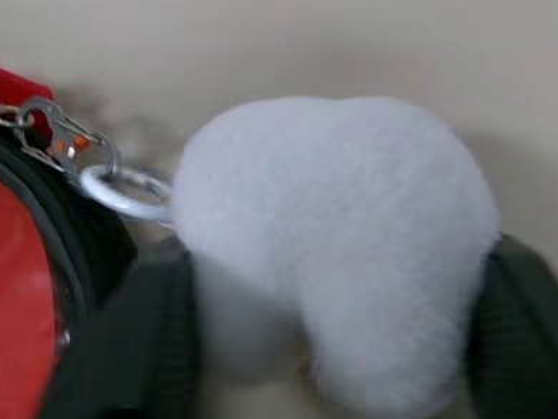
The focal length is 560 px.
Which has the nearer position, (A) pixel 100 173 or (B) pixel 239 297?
(B) pixel 239 297

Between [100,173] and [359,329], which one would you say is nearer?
[359,329]

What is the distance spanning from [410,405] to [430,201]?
0.028m

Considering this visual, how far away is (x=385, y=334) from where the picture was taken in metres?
0.075

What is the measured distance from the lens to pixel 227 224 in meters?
0.082

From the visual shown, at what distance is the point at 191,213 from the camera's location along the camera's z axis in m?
0.086

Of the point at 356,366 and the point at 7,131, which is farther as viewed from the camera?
the point at 7,131

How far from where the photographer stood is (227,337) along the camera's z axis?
8.4 centimetres

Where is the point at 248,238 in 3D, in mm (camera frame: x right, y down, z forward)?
(-4, 4, 81)

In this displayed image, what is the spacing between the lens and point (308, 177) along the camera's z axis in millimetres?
80

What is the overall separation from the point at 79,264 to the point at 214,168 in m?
0.037

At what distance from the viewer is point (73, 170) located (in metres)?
0.116

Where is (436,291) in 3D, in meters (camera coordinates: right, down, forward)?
(0.021, 0.011, 0.075)

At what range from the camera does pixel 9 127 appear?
123 mm

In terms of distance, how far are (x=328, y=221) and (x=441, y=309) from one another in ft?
0.063

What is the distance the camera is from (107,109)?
0.140 m
